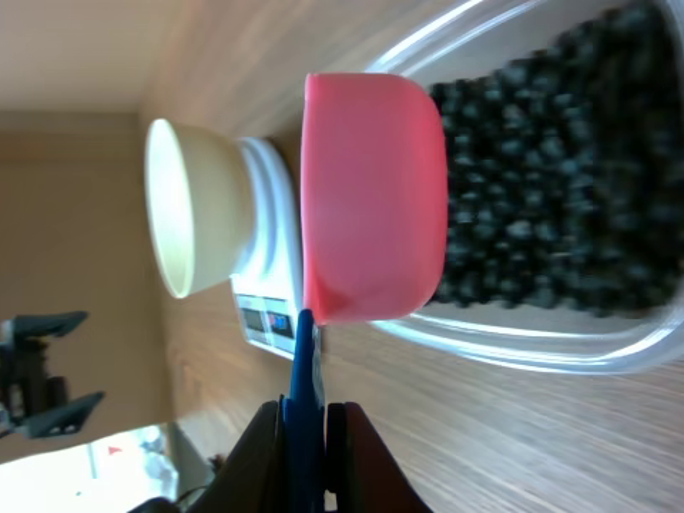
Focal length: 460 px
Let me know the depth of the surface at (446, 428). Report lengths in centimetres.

approximately 29.3 cm

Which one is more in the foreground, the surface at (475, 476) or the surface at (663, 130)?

the surface at (663, 130)

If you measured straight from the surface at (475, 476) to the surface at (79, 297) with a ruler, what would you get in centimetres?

approximately 103.7 cm

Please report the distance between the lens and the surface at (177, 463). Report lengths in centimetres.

approximately 202.6 cm

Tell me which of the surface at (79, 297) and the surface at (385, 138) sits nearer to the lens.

the surface at (385, 138)

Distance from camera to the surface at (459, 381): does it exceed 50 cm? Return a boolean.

false

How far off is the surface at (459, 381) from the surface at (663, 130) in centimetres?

approximately 18.5 cm

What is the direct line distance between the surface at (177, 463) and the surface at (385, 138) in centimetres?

approximately 227.1 cm

